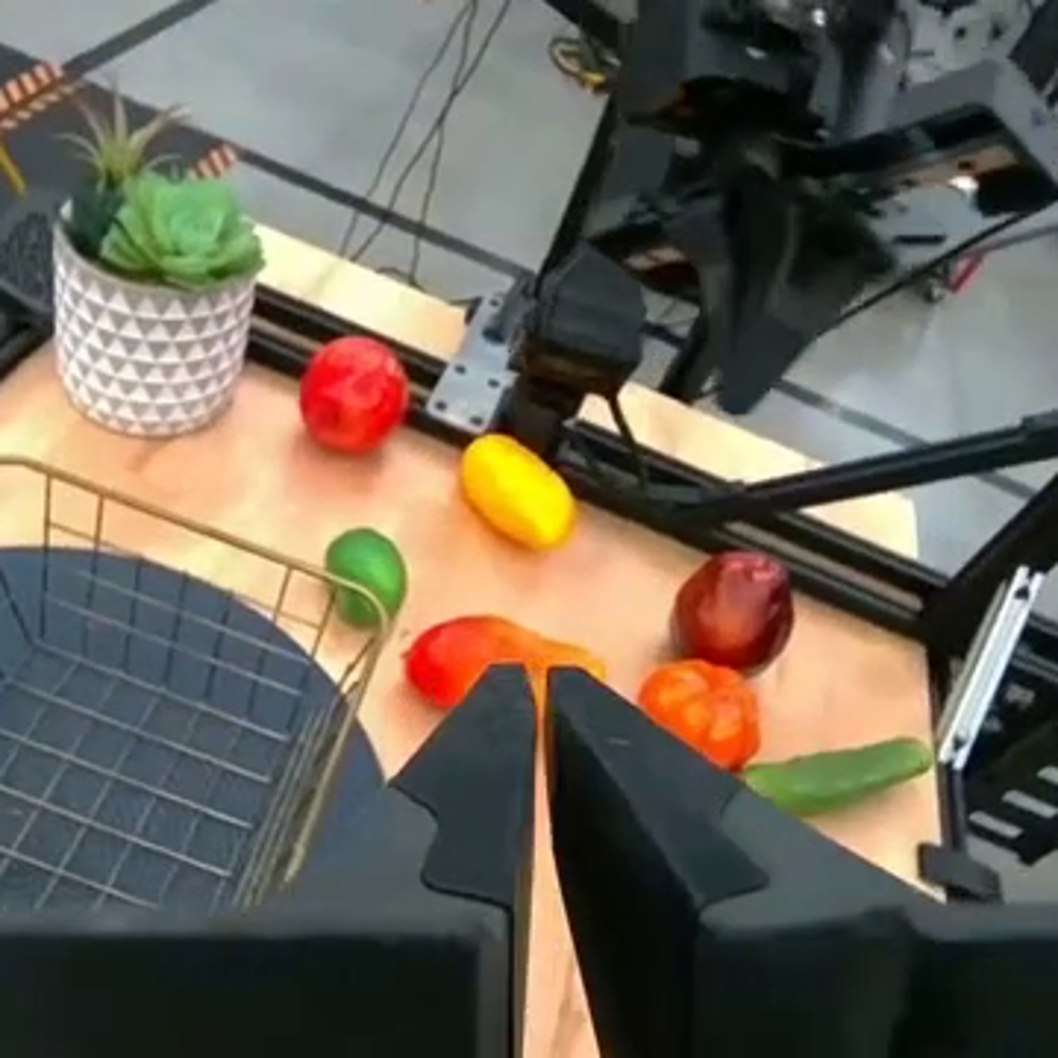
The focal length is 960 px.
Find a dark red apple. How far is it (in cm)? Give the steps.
Location: (730, 615)
Edges: (676, 594), (790, 620)
Apparent span = √((790 - 676)² + (620 - 594)²) = 117 px
Physical span ≈ 7.6 cm
Depth = focal length · physical span / apparent span = 960 · 7.6 / 117 = 62.4 cm
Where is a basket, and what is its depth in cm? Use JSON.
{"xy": [39, 739], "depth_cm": 51.0}
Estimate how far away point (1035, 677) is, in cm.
74.8
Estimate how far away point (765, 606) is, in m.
0.621
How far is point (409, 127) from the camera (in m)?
2.917
